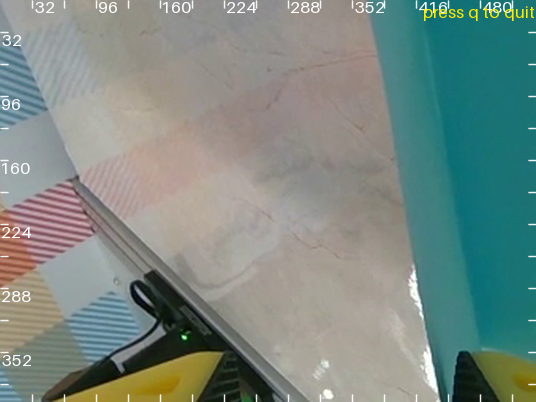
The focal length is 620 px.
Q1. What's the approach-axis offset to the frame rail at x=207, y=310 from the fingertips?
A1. About 12.4 inches

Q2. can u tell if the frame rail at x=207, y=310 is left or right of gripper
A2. Left

